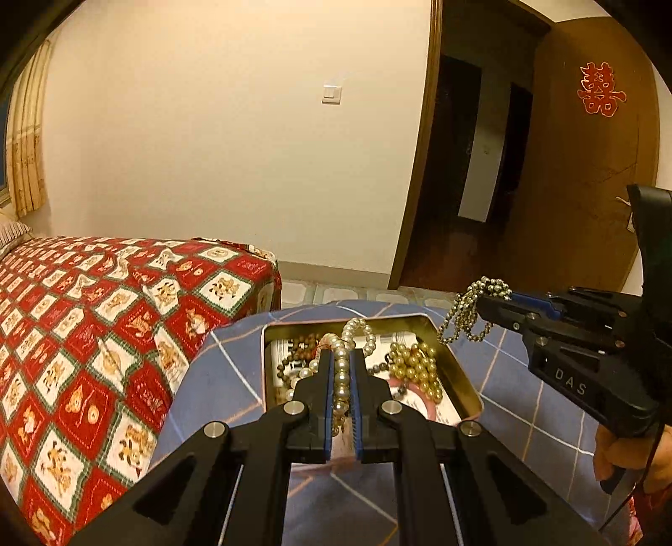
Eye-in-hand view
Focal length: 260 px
Q: Please tell me the depth of pixel [500, 169] as seen from the camera. (Unit: cm)
A: about 244.4cm
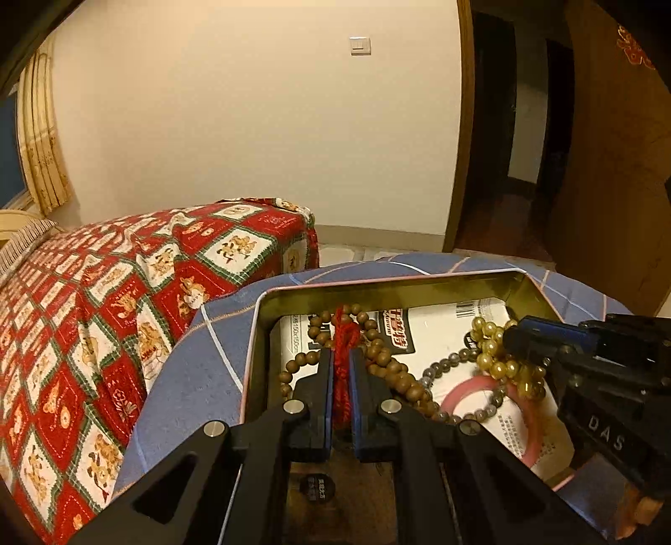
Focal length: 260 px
Q: Please tell me the depth of pixel [207, 296] as seen from the camera. (Unit: cm)
A: about 24.4cm
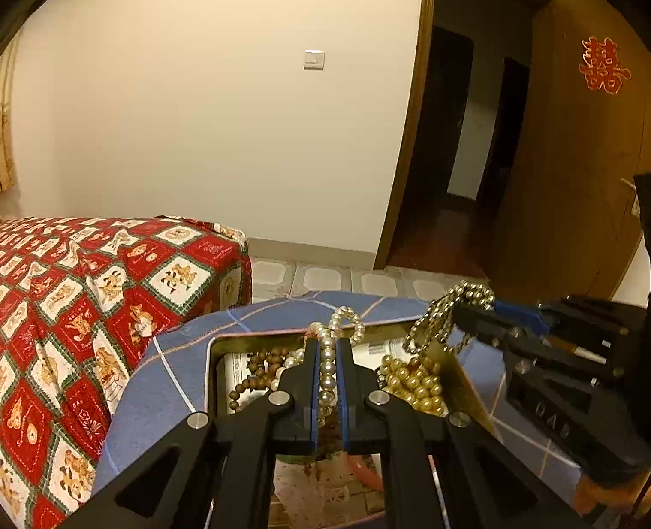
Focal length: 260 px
Q: Please tell me the depth of pixel [239, 374] as seen from the camera. (Unit: cm)
A: about 20.0cm
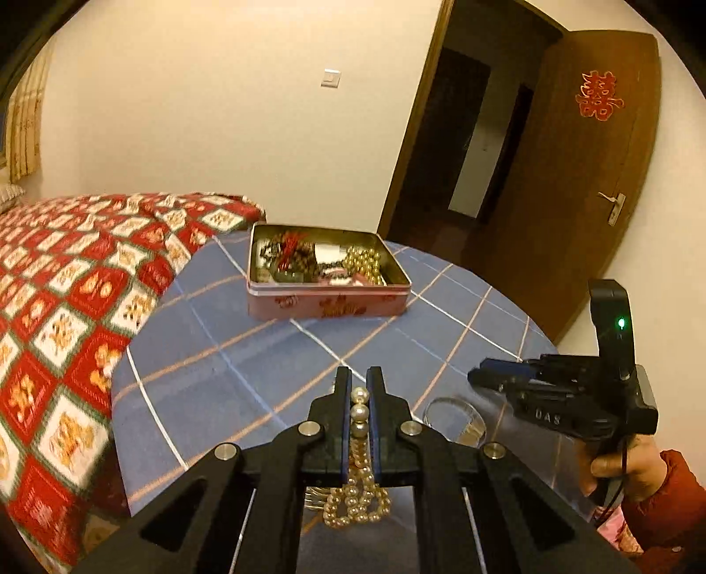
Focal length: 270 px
Q: Please tell me the depth of pixel [148, 262] as seen from the camera. (Unit: cm)
A: about 31.2cm
